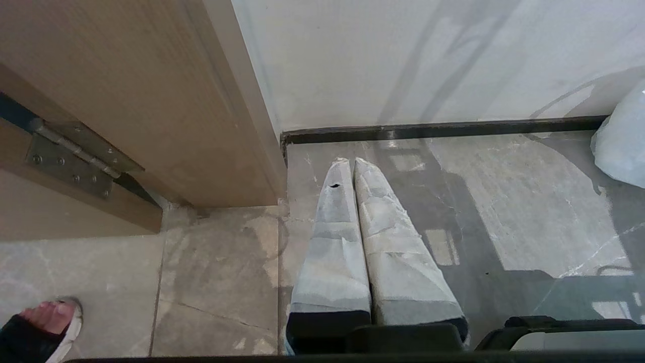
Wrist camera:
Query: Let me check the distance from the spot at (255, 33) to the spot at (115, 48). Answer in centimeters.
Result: Approximately 23.3 cm.
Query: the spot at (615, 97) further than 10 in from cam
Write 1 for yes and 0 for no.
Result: 1
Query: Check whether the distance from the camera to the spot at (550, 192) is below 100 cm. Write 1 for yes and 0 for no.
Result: 1
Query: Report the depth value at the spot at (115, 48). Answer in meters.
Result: Estimated at 0.282 m.
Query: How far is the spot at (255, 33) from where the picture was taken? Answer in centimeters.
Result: I'd estimate 47.4 cm.
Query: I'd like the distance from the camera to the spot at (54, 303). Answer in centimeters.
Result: I'd say 63.9 cm.
